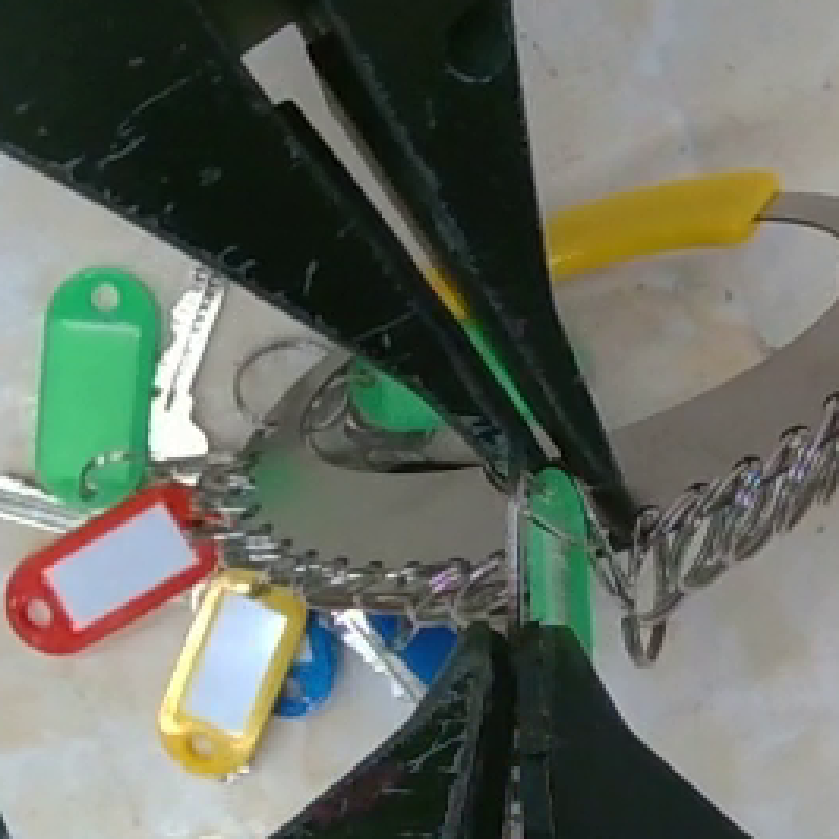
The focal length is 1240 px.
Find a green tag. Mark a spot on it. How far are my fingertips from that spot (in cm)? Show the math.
Where the fingertips would meet: at (527, 648), depth ≈ 14.9 cm
Green tag: at (99, 351), depth ≈ 24.8 cm
Forward = object depth - fingertip depth = 24.8 - 14.9 = 9.9 cm
Right of the fingertips ≈ -8.9 cm
Down from the fingertips ≈ -4.6 cm
Distance = sqrt(forward^2 + right^2 + down^2) = sqrt(9.9^2 + (-8.9)^2 + (-4.6)^2) = 14.1 cm
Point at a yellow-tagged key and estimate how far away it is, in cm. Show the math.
Position in the image: (247, 635)
Opposite edges: (181, 659), (276, 696)
Apparent size = sqrt((276 - 181)^2 + (696 - 659)^2) = 102 px
Actual size ≈ 2.1 cm
Distance from the camera = focal length * actual size / apparent size = 1240 * 2.1 / 102 = 25.5 cm
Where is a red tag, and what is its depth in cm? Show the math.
Position in the image: (127, 563)
Opposite edges: (82, 525), (136, 617)
Apparent size = sqrt((136 - 82)^2 + (617 - 525)^2) = 107 px
Actual size ≈ 2.2 cm
Distance from the camera = focal length * actual size / apparent size = 1240 * 2.2 / 107 = 25.5 cm
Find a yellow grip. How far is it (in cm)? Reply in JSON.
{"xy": [708, 209], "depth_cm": 23.8}
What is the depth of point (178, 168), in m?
0.111
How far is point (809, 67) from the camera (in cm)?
26.5
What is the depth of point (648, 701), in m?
0.274
